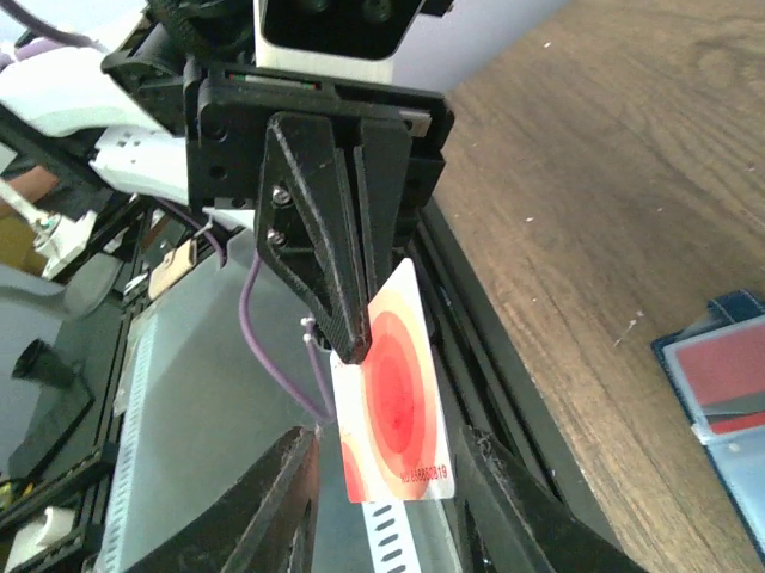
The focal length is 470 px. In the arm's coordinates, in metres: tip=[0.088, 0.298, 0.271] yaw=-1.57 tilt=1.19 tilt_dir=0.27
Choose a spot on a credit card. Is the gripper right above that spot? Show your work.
Credit card: at (399, 406)
Going straight down, the gripper lands at: (420, 471)
Error right in the picture ≈ -0.005 m
Error up in the picture ≈ 0.017 m
Picture right, in the arm's axes = (cos(yaw), sin(yaw)) = (cos(-1.57), sin(-1.57)) = (0.001, -1.000)
Picture up, in the arm's axes = (-sin(yaw), cos(yaw)) = (1.000, 0.001)
Move = error right · picture right + error up · picture up = -0.005 · (0.001, -1.000) + 0.017 · (1.000, 0.001) = (0.017, 0.005) m
Target = tip + move = (0.088, 0.298) + (0.017, 0.005) = (0.105, 0.303) m
Length of the move = √(0.017² + 0.005²) = 0.018 m
Lined up (within 0.02 m)? 0.018 < 0.02, so yes
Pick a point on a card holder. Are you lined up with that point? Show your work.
Card holder: at (717, 376)
Going straight down, the gripper lands at: (420, 471)
Error right in the picture ≈ 0.081 m
Error up in the picture ≈ 0.101 m
Picture right, in the arm's axes = (cos(yaw), sin(yaw)) = (cos(-1.57), sin(-1.57)) = (0.001, -1.000)
Picture up, in the arm's axes = (-sin(yaw), cos(yaw)) = (1.000, 0.001)
Move = error right · picture right + error up · picture up = 0.081 · (0.001, -1.000) + 0.101 · (1.000, 0.001) = (0.101, -0.081) m
Target = tip + move = (0.088, 0.298) + (0.101, -0.081) = (0.189, 0.217) m
Length of the move = √(0.101² + (-0.081)²) = 0.129 m
Lined up (within 0.02 m)? 0.129 ≥ 0.02, so no
